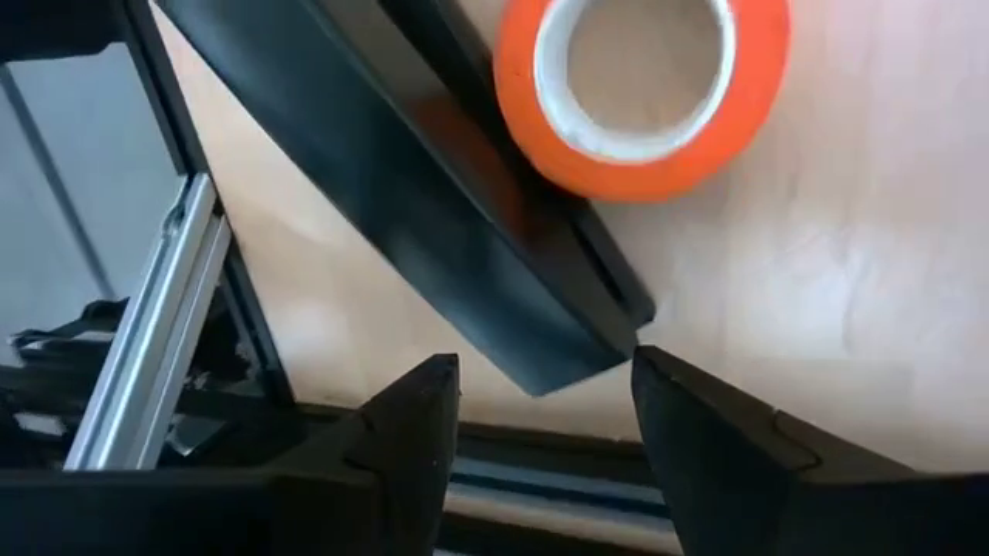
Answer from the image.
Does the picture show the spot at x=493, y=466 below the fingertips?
Yes.
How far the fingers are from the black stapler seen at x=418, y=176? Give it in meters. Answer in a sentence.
The black stapler seen at x=418, y=176 lies roughly 0.05m from the fingertips.
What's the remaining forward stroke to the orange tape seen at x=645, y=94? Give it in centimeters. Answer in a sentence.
Depth-wise, along the approach, the orange tape seen at x=645, y=94 lies in front of the fingers by 4cm.
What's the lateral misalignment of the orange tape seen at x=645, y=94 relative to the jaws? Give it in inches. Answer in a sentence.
The TCP must translate sideways to align with the orange tape seen at x=645, y=94, by 1in to the right.
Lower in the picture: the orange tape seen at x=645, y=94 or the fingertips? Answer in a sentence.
In the picture, the fingertips appear lower than the orange tape seen at x=645, y=94.
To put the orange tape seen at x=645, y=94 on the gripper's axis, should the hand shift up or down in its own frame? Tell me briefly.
Move the gripper up.
